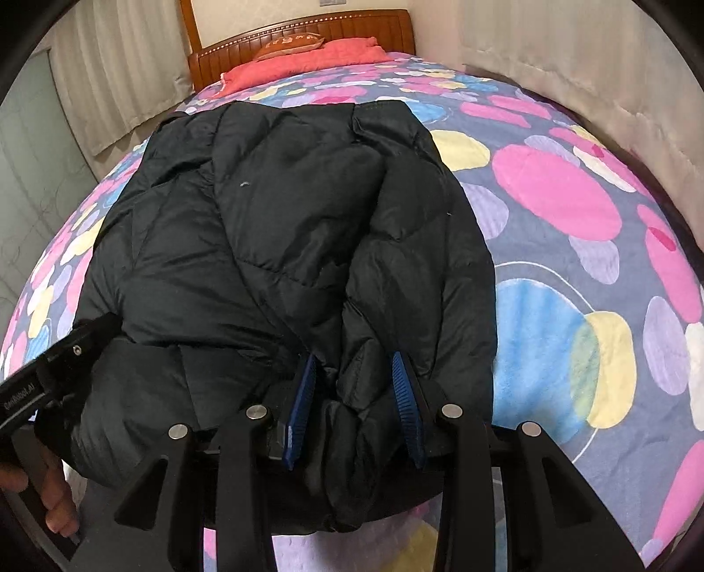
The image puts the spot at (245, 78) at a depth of 92 cm.
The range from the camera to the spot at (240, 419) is 7 cm.
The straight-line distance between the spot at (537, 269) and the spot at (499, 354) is 8 cm.
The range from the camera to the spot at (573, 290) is 14 cm.
